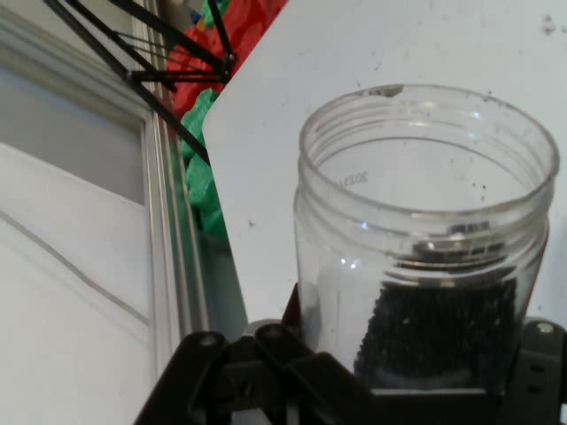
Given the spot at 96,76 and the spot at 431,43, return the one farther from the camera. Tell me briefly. The spot at 96,76 sits farther back.
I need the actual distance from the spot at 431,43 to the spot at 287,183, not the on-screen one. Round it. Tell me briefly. Estimated: 20 centimetres.
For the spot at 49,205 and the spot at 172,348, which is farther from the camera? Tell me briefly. My answer is the spot at 49,205.
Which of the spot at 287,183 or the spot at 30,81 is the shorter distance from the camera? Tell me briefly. Looks like the spot at 287,183.
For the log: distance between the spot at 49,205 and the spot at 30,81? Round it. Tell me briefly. They're about 31 centimetres apart.
